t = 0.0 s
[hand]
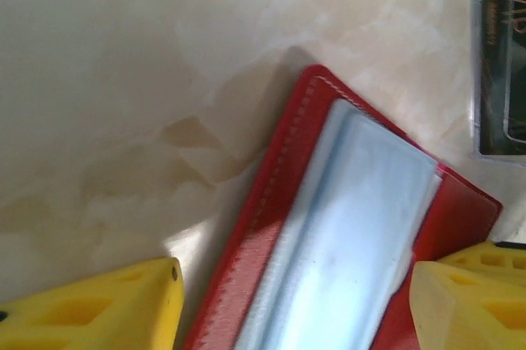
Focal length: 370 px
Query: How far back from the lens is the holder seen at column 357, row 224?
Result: 0.125m
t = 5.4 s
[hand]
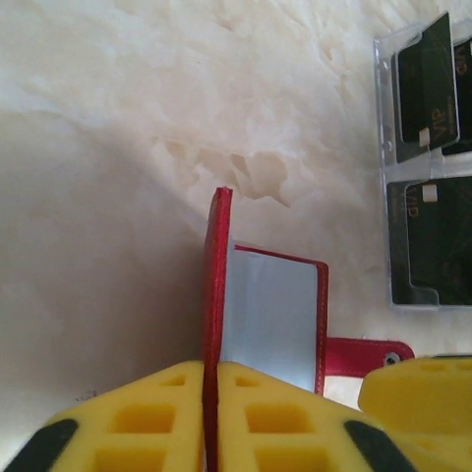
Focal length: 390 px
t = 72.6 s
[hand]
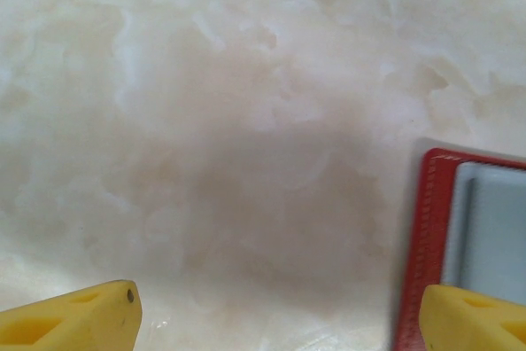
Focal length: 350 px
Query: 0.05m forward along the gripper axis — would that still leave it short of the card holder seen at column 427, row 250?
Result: no
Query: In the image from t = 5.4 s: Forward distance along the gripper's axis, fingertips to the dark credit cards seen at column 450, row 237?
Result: 0.159m
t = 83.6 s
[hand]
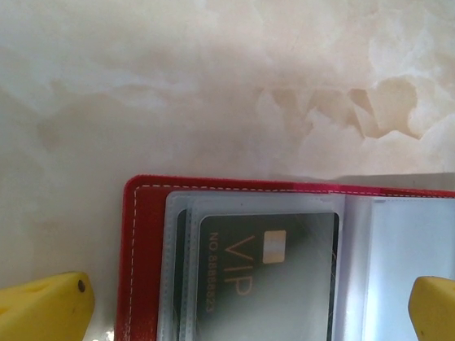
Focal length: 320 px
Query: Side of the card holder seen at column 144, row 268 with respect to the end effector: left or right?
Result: left
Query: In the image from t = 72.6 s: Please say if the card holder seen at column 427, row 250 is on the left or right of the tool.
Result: right
